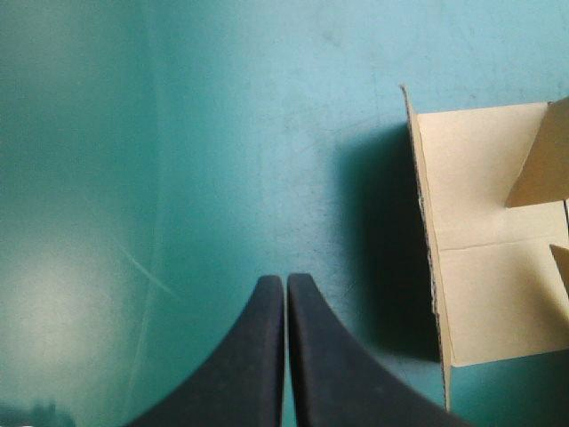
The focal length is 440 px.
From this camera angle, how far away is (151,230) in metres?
0.296

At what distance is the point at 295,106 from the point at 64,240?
0.590 feet

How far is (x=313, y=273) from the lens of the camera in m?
0.305

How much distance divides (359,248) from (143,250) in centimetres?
14.8

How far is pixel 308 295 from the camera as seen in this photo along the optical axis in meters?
0.102

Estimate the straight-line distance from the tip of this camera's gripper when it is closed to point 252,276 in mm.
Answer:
184

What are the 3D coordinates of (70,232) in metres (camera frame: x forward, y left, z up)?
(0.291, 0.138, -0.027)

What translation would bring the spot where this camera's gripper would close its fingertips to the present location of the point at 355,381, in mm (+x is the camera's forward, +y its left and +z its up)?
(-51, -10, 2)

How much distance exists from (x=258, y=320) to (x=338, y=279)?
22.3 centimetres

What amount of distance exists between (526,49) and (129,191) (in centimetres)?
30.9

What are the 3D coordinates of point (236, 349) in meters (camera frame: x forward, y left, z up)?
(0.081, 0.008, -0.029)

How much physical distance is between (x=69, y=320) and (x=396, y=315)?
21.7cm

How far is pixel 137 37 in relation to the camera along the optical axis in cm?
30.7

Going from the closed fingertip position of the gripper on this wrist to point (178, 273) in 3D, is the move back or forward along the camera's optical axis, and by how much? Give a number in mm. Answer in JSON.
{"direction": "forward", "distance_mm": 176}

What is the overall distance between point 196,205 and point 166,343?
93mm

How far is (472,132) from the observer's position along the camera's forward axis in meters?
0.322

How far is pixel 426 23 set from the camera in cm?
32.9

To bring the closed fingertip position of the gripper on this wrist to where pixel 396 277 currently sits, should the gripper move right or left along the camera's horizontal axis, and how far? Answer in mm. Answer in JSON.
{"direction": "right", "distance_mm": 80}

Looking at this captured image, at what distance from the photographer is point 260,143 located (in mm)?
309

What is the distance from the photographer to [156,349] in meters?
0.290

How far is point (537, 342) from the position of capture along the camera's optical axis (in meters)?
0.315

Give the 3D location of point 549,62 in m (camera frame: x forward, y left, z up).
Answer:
(0.336, -0.203, 0.097)
